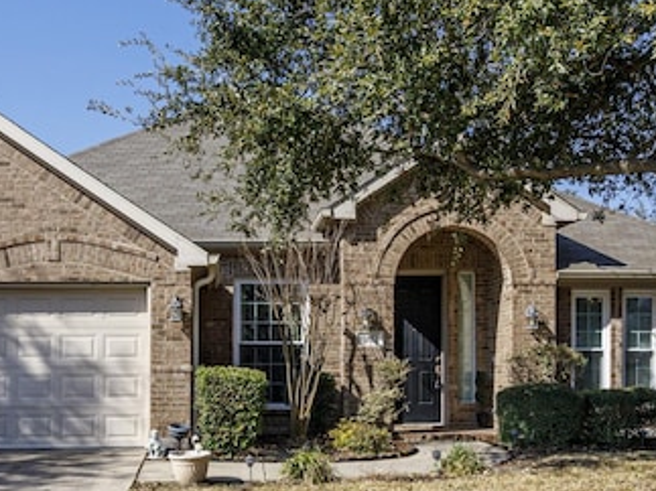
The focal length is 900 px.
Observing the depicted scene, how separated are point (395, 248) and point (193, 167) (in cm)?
474

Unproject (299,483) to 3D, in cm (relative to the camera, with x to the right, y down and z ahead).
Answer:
(-34, 278, 1056)

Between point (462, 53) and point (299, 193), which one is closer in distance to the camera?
point (462, 53)

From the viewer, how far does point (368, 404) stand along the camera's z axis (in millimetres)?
13682

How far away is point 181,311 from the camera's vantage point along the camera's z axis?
1235 centimetres

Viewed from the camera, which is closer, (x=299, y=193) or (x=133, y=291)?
(x=299, y=193)

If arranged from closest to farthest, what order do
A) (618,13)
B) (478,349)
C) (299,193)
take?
(618,13) < (299,193) < (478,349)

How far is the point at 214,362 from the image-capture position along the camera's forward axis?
48.2ft

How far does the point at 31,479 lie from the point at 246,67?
5.46 m

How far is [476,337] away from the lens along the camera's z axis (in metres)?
15.9

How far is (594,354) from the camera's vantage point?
16.2m

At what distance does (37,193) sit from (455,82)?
21.0ft

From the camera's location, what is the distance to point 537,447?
44.4ft

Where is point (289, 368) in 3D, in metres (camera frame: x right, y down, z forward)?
(-0.60, 1.87, 13.75)

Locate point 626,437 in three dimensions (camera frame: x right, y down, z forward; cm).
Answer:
(445, 287, 1405)

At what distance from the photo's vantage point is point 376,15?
27.0 feet

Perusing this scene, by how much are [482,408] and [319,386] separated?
327 centimetres

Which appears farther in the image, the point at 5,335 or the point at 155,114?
the point at 5,335

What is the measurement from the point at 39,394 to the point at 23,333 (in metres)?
0.89

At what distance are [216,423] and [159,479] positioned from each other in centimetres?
179

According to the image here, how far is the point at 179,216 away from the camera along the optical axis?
15.6m

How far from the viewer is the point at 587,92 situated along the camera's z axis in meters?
10.1

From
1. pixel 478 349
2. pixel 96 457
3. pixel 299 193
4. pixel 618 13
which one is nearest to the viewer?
pixel 618 13
